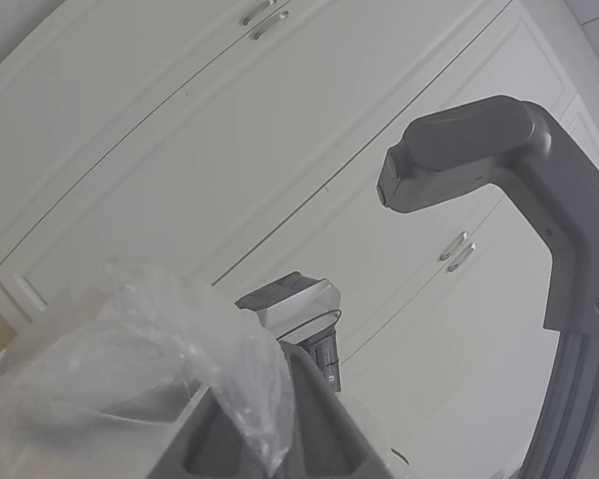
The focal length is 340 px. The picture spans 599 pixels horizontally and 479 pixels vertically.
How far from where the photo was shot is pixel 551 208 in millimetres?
184

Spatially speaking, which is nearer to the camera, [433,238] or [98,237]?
[98,237]

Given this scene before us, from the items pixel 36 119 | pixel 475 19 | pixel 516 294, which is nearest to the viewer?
pixel 36 119

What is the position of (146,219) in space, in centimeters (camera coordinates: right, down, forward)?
(-35.5, -3.8, 73.2)

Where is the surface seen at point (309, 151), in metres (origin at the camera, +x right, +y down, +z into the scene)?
(0.026, -0.206, 0.772)

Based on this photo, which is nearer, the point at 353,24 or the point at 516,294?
the point at 353,24

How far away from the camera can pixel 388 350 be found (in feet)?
3.001

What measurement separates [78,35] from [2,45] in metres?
0.428

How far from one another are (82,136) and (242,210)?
1.391ft

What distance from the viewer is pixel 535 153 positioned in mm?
188

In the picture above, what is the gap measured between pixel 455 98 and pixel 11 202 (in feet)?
3.912

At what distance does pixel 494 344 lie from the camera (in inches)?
39.26

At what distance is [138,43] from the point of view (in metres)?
0.645

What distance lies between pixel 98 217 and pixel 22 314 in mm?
366

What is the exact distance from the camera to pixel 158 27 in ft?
2.120

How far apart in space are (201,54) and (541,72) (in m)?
1.035

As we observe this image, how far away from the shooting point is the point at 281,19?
696mm

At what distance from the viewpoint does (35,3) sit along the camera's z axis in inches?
26.16

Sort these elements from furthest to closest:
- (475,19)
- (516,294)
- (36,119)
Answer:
(516,294)
(475,19)
(36,119)

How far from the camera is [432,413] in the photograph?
3.269 ft

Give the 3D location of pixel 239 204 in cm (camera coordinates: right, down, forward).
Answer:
(-13.9, -7.8, 76.6)

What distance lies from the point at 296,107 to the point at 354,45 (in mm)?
224
